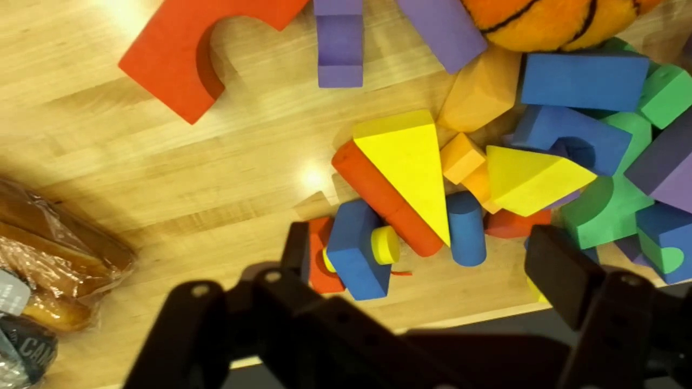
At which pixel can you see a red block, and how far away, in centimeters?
[387,200], 39.7 centimeters

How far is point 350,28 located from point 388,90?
75 mm

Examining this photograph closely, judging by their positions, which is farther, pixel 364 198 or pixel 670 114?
pixel 364 198

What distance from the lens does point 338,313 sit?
0.091 meters

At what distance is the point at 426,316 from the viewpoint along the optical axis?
1.829ft

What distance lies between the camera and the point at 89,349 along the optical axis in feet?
1.986

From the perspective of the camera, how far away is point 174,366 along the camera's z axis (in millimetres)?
80

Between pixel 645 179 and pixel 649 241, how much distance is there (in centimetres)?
8.2

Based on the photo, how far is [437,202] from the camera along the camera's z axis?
1.286 feet

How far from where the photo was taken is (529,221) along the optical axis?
395 mm

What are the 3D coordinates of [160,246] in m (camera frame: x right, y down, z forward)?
(-0.227, 0.063, 0.484)

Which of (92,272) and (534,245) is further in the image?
(92,272)

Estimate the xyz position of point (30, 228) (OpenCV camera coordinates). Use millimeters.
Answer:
(-328, 35, 412)

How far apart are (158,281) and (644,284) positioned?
53.3 cm

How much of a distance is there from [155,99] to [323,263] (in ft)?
0.775

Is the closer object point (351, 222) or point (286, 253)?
point (286, 253)

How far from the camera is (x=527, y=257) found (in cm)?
15.8

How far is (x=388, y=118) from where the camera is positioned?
0.382m
